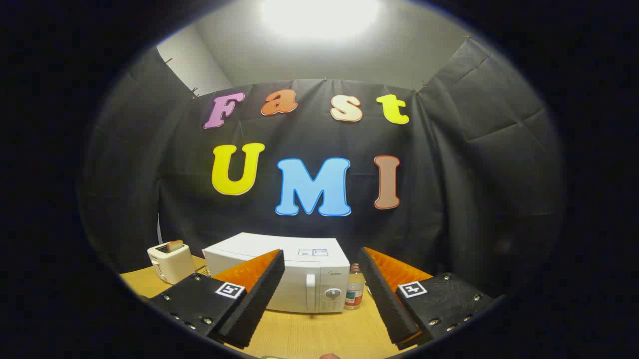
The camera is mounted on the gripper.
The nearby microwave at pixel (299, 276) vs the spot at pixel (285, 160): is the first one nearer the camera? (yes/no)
yes
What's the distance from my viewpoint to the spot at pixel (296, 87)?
~85.4 centimetres
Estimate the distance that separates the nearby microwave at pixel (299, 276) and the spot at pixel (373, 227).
~49.8 centimetres
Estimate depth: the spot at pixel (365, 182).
~75.9 centimetres
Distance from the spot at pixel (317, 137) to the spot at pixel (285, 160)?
~20.8 centimetres
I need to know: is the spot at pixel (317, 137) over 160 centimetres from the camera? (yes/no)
no
